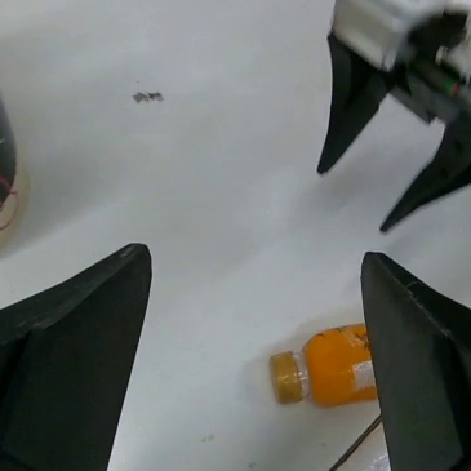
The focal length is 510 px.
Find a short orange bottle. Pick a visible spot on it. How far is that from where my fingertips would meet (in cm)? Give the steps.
Where the fingertips would meet: at (252, 257), depth ~ 14.9 cm
Short orange bottle: at (329, 373), depth ~ 39.6 cm
Ahead = object depth - fingertip depth = 39.6 - 14.9 = 24.7 cm
Right of the fingertips ~ 5.0 cm
Down from the fingertips ~ 11.8 cm
Total distance = sqrt(ahead**2 + right**2 + down**2) = sqrt(24.7**2 + 5.0**2 + 11.8**2) = 27.8 cm
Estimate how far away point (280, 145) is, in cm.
54.8
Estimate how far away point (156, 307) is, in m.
0.43
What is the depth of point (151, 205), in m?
0.48
